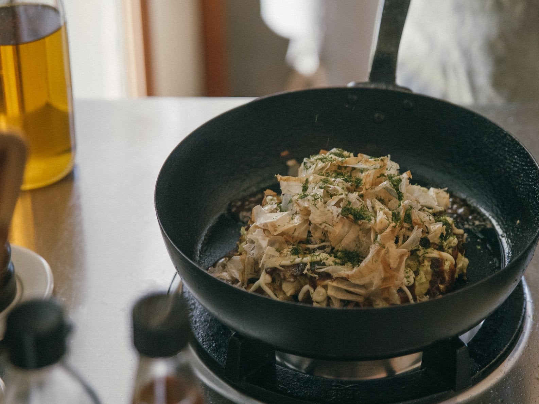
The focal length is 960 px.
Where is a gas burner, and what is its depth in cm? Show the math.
Pixel: (358, 379)
Edge pixels: (200, 376), (513, 362)
Apparent size = sqrt((513 - 200)**2 + (376 - 362)**2) = 313 px
Physical size ~ 19.5 cm
Distance = focal length * physical size / apparent size = 960 * 19.5 / 313 = 59.8 cm
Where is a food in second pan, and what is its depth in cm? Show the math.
Pixel: (347, 236)
Edge pixels: (208, 271), (463, 232)
Apparent size = sqrt((463 - 208)**2 + (271 - 232)**2) = 258 px
Physical size ~ 16.7 cm
Distance = focal length * physical size / apparent size = 960 * 16.7 / 258 = 62.1 cm
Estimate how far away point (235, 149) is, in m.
0.742
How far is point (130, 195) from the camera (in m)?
0.786
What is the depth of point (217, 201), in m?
0.726
